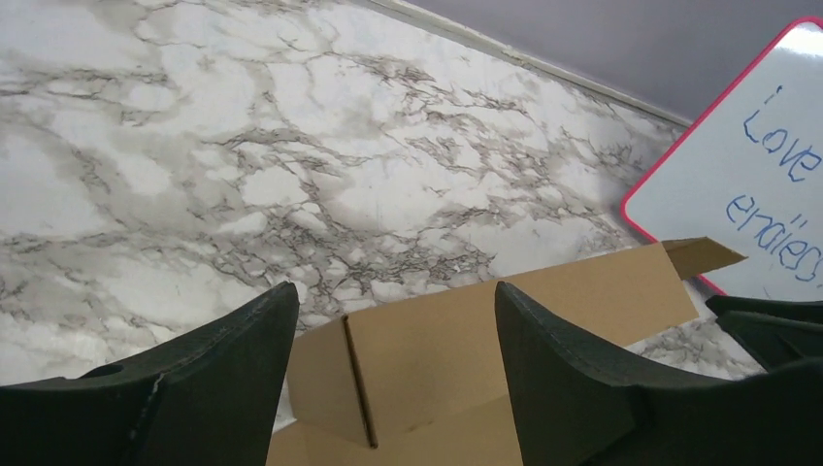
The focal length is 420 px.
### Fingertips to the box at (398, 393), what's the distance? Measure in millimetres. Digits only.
71

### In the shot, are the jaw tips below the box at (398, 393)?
no

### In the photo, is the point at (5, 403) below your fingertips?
yes

